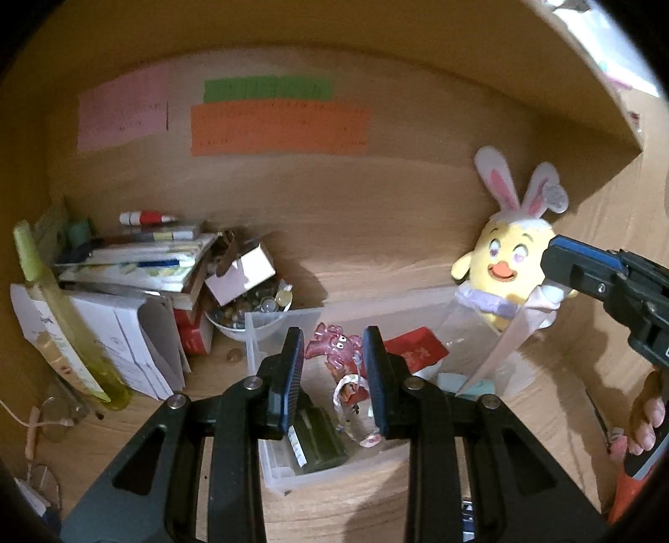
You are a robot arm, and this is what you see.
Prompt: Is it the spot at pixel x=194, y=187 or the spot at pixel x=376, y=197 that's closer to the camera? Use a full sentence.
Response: Of the spot at pixel x=376, y=197 and the spot at pixel x=194, y=187, the one nearer the lens is the spot at pixel x=194, y=187.

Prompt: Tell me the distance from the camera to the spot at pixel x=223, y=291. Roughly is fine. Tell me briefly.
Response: The depth of the spot at pixel x=223, y=291 is 0.25 m.

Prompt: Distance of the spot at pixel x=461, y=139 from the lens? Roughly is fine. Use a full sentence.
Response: In this image, the depth of the spot at pixel x=461, y=139 is roughly 0.30 m.

